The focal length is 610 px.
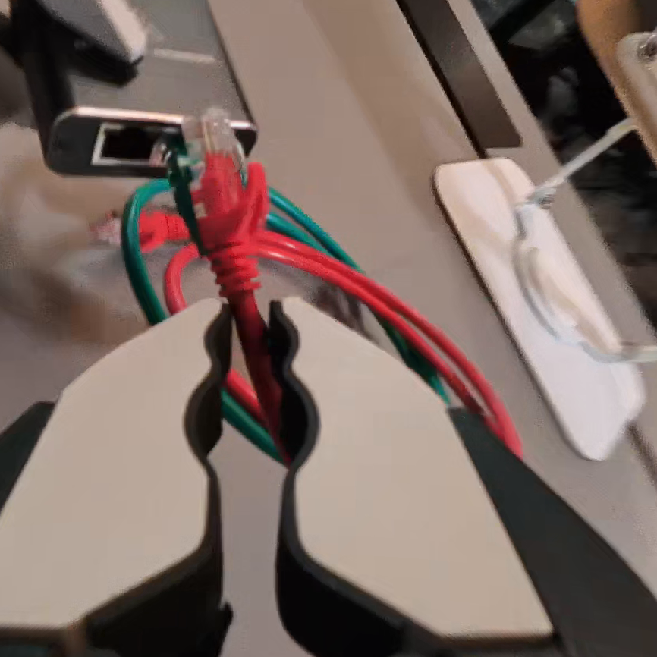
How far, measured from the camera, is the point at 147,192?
0.20 metres

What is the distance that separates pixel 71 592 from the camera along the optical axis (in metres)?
0.06

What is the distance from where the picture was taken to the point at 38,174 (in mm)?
213

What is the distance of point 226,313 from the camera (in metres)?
0.12

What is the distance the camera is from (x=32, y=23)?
13.9 centimetres

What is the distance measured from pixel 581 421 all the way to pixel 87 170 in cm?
38.3

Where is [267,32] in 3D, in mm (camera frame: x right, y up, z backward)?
(-41, 175, -363)

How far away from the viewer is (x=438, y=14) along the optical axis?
581 mm

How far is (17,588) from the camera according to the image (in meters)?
0.06

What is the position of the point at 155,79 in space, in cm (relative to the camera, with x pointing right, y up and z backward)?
(-4.4, 6.1, -14.6)

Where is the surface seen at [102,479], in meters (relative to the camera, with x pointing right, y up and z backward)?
(-0.031, -0.020, -0.078)

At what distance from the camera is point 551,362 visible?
445mm

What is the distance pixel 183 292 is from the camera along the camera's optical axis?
0.775 feet
